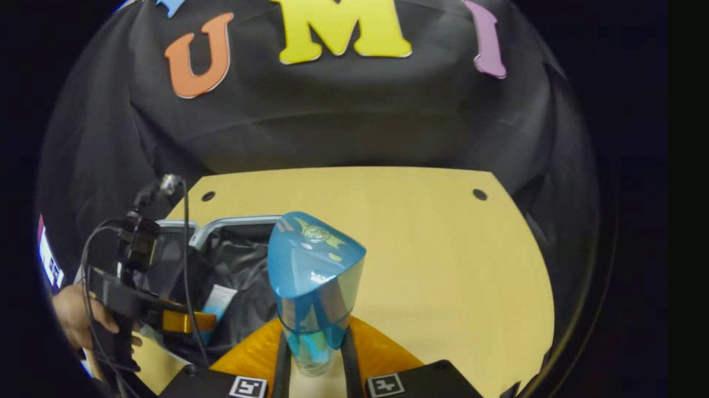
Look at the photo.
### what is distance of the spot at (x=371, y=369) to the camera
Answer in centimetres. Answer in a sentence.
From the lens, the spot at (x=371, y=369) is about 7.7cm away.

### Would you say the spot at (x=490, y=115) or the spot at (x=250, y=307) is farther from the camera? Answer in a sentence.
Looking at the spot at (x=490, y=115) and the spot at (x=250, y=307), the one further back is the spot at (x=490, y=115).

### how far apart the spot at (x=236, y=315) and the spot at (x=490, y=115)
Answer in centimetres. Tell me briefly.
Straight-line distance, the spot at (x=236, y=315) to the spot at (x=490, y=115): 86.5cm.

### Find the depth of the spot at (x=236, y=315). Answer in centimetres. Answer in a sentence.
Measured from the camera, the spot at (x=236, y=315) is 31.0cm away.

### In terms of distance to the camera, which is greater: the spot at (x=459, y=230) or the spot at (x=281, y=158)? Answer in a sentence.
Seen from the camera, of the spot at (x=459, y=230) and the spot at (x=281, y=158) the further one is the spot at (x=281, y=158).

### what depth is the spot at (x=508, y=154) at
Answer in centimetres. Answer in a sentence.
The camera's distance to the spot at (x=508, y=154) comes out to 66.6cm.

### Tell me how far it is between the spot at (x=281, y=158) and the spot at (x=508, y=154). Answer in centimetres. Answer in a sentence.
The straight-line distance between the spot at (x=281, y=158) and the spot at (x=508, y=154) is 79.9cm.

